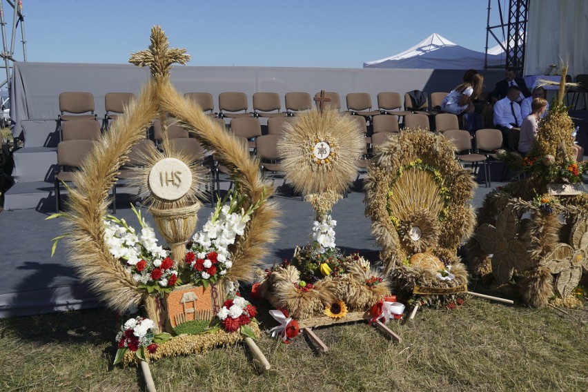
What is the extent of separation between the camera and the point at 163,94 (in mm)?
2984

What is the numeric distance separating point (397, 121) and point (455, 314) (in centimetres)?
545

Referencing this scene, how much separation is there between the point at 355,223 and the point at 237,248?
268 centimetres

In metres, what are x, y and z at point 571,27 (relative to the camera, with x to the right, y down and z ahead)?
(6.80, -4.11, 12.27)

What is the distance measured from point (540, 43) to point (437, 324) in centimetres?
1129

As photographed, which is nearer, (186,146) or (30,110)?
(186,146)

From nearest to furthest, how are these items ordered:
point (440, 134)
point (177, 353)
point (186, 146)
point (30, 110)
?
point (177, 353), point (440, 134), point (186, 146), point (30, 110)

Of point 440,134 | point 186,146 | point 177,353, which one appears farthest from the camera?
point 186,146

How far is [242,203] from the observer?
328 centimetres

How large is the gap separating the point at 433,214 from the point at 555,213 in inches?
34.1

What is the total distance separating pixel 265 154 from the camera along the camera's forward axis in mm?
7043

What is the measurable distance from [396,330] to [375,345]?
24 centimetres

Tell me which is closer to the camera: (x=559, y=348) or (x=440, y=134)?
(x=559, y=348)

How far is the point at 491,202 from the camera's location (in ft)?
14.0

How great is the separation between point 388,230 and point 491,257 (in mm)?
1113

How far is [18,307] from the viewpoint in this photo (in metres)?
3.56

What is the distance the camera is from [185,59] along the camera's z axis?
3021 mm

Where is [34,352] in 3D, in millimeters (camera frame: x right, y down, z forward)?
(-1605, 968, 3105)

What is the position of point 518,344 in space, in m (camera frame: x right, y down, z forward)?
(1.46, 0.96, 3.25)

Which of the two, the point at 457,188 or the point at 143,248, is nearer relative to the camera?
the point at 143,248

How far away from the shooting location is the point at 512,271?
13.1 ft

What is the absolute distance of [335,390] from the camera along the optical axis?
2.78 metres

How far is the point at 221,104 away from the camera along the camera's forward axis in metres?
9.27
